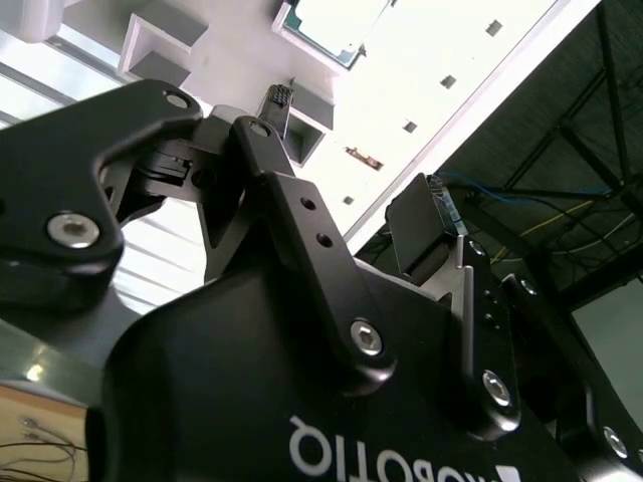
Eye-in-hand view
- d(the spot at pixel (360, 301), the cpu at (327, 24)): 20 cm
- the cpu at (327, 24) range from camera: 23 cm
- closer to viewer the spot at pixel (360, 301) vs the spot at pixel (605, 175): the spot at pixel (360, 301)
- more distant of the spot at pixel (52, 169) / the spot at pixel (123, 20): the spot at pixel (123, 20)
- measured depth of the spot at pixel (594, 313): 112 cm
